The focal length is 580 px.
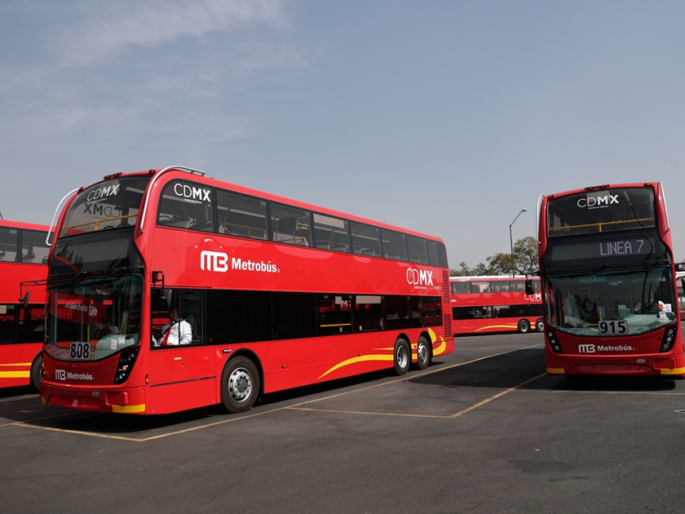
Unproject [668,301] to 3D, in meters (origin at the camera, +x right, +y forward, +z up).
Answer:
(6.22, 11.03, -0.85)

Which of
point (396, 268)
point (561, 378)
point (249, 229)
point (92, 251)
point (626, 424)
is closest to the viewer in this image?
point (626, 424)

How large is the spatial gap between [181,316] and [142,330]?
822 millimetres

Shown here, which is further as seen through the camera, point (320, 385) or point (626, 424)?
point (320, 385)

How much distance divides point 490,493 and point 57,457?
550cm

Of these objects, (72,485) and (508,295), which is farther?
(508,295)

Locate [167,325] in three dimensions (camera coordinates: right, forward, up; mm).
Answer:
(-2822, 9382, -1100)

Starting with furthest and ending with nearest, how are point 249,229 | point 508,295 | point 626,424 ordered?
point 508,295
point 249,229
point 626,424

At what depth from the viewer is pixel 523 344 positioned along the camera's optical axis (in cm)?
2658

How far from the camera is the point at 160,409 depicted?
9.08m

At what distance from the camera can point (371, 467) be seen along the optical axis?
635 cm

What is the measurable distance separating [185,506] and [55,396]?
5642 mm

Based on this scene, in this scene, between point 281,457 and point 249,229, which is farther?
point 249,229

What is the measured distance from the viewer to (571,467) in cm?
601

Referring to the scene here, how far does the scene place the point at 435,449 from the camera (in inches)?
278

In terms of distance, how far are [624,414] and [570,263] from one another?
12.3ft

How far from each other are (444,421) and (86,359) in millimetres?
5743

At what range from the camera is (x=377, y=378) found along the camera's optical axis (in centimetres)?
1610

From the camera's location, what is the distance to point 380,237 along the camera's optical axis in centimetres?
1599

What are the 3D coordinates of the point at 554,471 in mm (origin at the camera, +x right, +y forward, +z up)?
(2141, 5850, -2175)

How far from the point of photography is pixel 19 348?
45.1ft

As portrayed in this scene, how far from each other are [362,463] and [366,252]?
907 centimetres

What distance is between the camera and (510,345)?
26440 mm
